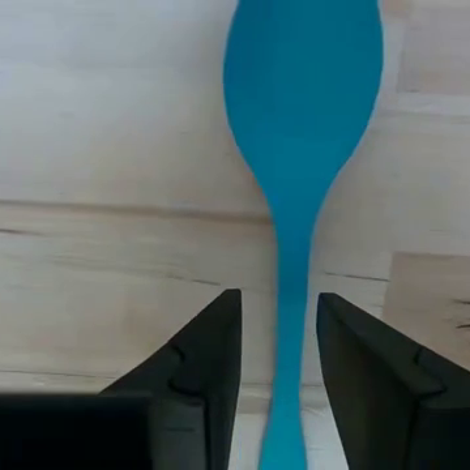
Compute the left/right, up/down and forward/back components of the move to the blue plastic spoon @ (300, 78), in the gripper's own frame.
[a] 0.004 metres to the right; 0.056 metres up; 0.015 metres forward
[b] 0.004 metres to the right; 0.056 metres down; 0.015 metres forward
[a]
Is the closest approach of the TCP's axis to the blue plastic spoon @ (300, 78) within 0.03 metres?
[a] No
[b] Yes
[a]
